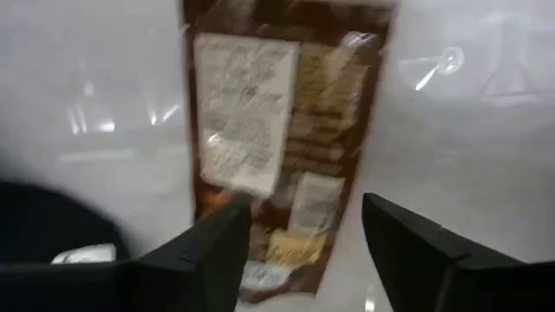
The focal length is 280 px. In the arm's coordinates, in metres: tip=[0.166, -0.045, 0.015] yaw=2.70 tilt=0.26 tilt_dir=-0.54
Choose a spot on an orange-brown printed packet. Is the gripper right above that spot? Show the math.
Orange-brown printed packet: at (277, 148)
Where the gripper would land: (319, 177)
Offset right in the picture ≈ -0.020 m
Offset up in the picture ≈ 0.014 m
Picture right, in the arm's axes = (cos(yaw), sin(yaw)) = (cos(2.70), sin(2.70)) = (-0.904, 0.427)
Picture up, in the arm's axes = (-sin(yaw), cos(yaw)) = (-0.427, -0.904)
Move = offset right × picture right + offset up × picture up = -0.020 × (-0.904, 0.427) + 0.014 × (-0.427, -0.904) = (0.012, -0.021) m
Target = tip + move = (0.166, -0.045) + (0.012, -0.021) = (0.178, -0.066) m
Distance to move = √(0.012² + (-0.021)²) = 0.024 m
Lined up (within 0.02 m)? 0.024 ≥ 0.02, so no
